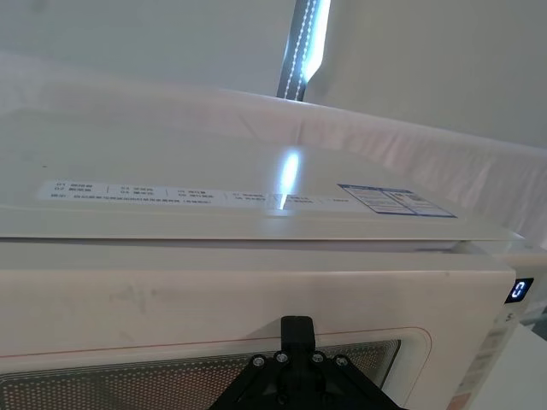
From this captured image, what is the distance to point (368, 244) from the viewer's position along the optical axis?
0.707 ft

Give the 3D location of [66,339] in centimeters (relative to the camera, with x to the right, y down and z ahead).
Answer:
(-9.6, 6.2, 15.3)

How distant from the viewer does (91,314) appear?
0.500 ft

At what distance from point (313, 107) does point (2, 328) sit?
1.568ft

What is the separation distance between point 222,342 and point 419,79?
2.883 ft

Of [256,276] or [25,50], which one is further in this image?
[25,50]

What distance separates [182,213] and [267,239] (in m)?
0.05

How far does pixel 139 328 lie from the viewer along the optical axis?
159 mm

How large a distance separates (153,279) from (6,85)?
1.142 ft

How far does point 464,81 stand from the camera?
0.91 meters

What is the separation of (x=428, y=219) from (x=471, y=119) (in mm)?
872

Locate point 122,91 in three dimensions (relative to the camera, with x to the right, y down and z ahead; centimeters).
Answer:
(-18.5, -13.6, 40.6)

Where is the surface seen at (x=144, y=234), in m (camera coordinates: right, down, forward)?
(-0.066, 0.015, 0.169)

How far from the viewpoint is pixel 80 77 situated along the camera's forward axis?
0.39 metres

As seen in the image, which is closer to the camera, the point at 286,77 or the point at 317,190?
the point at 317,190

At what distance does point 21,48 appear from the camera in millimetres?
544

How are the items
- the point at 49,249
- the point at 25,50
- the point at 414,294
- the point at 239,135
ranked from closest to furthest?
the point at 49,249
the point at 414,294
the point at 239,135
the point at 25,50

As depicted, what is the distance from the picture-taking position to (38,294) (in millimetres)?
145

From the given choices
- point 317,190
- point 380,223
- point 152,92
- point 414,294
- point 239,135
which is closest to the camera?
point 414,294

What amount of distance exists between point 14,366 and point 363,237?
19.1 centimetres

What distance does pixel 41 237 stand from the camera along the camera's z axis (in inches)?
6.13

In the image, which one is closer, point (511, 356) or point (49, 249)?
point (49, 249)

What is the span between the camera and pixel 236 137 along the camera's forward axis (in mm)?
493
